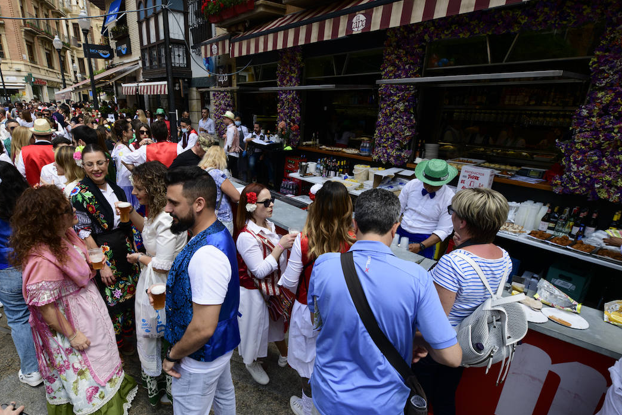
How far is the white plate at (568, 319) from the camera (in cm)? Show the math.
Edges: (542, 312), (589, 325)
Real size ≈ 32.3 cm
Apparent size = √((589 - 542)² + (325 - 312)²) = 49 px
Focal length ≈ 320 px
Distance = focal length · real size / apparent size = 320 · 32.3 / 49 = 210.9 cm
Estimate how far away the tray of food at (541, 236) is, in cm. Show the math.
Edges: (528, 233), (551, 237)
Real size ≈ 32.7 cm
Apparent size = √((551 - 528)² + (237 - 233)²) = 23 px
Distance = focal length · real size / apparent size = 320 · 32.7 / 23 = 455.0 cm
